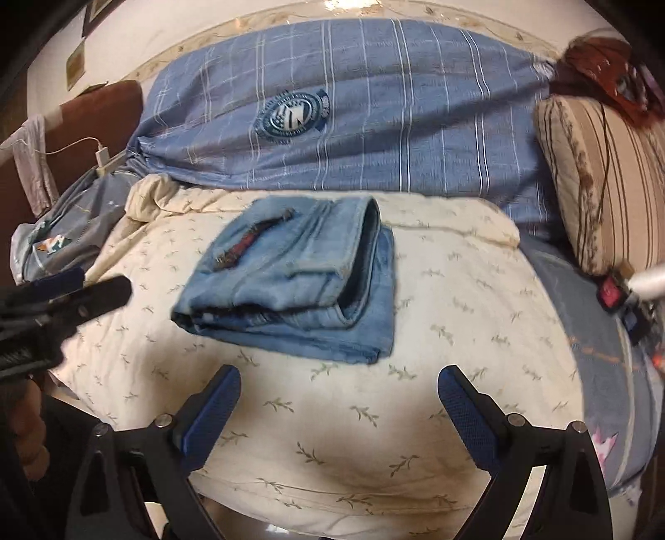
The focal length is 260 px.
Input: Report the depth difference of the spot at pixel (268, 94) with respect to the spot at pixel (304, 487). Use centimetres.
Output: 26.7
Input: Please compute the straight-line distance between the spot at pixel (290, 191) and the spot at pixel (304, 487). Use centimetres.
Output: 46.1
Input: dist the spot at pixel (151, 153) to the spot at pixel (369, 250) (centimetres)?
Output: 64.3
Input: What's the camera's distance to the spot at pixel (151, 153) (centimetres)?
Output: 46.3
Input: distance camera the spot at pixel (290, 191)
Use centimetres.
Output: 45.6
Input: From the spot at pixel (428, 334), how far is the spot at pixel (413, 143) (centimetres)?
Output: 36.5
